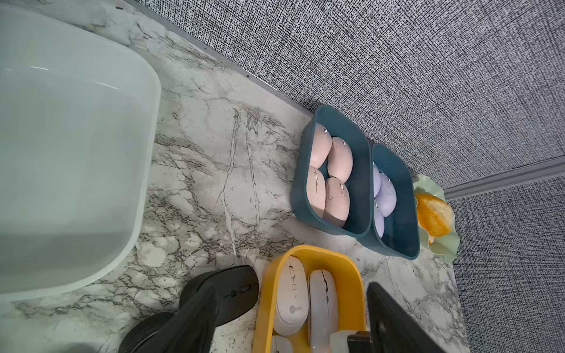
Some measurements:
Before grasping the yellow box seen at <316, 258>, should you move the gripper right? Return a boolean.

true

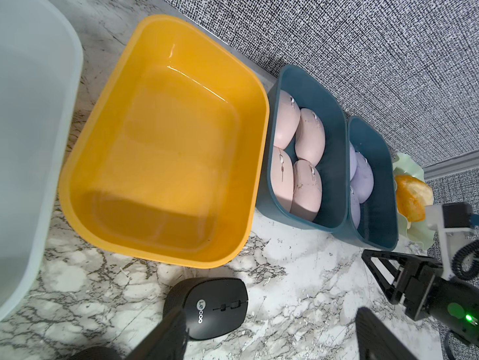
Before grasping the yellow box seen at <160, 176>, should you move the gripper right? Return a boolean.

false

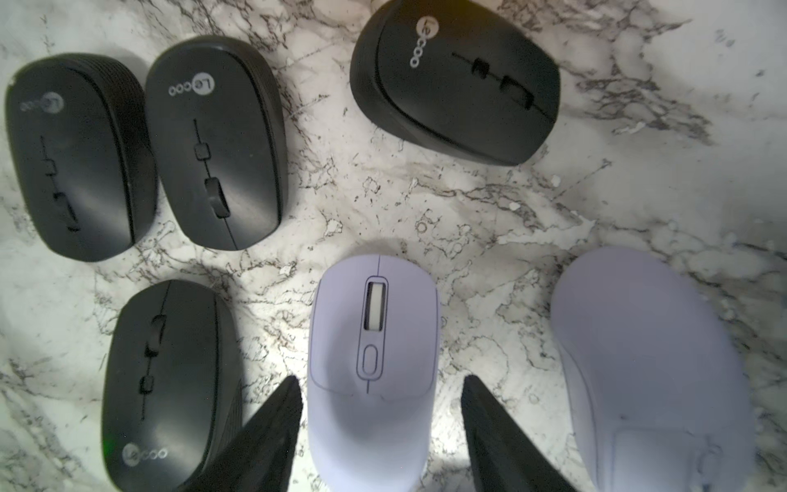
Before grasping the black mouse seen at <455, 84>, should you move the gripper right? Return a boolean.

true

